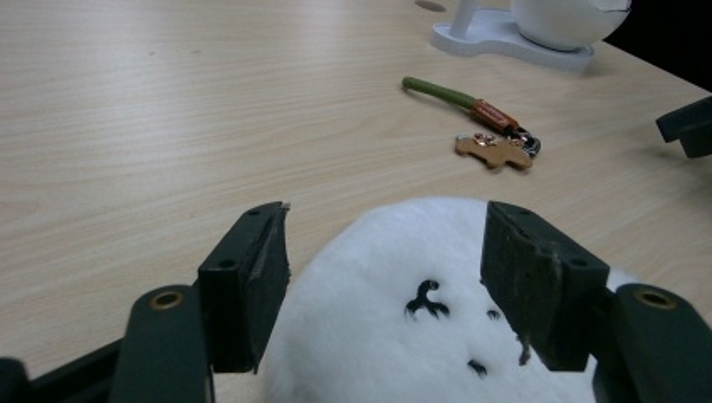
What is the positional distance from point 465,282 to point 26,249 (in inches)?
7.15

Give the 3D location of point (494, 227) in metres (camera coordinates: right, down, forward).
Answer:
(0.036, 0.007, 0.095)

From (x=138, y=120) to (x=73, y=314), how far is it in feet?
0.428

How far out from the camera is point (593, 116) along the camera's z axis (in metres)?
0.360

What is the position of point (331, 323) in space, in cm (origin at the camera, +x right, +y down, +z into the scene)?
(-0.8, 4.2, 12.7)

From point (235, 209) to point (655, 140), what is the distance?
39.0 cm

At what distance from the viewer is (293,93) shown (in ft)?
0.921

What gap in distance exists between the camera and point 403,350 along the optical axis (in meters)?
0.124

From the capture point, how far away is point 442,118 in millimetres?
297

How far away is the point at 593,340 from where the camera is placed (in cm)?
6.8

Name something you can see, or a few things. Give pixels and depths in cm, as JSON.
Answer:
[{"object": "plush", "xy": [378, 294], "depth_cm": 13.7}]

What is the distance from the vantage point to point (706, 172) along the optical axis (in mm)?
319

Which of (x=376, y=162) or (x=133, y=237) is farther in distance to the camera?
(x=376, y=162)

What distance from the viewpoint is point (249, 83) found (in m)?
0.279

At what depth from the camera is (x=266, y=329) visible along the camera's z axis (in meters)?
0.080

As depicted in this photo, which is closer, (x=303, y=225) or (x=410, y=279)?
(x=410, y=279)

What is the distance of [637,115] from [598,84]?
0.214ft

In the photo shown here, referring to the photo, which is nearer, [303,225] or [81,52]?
[303,225]
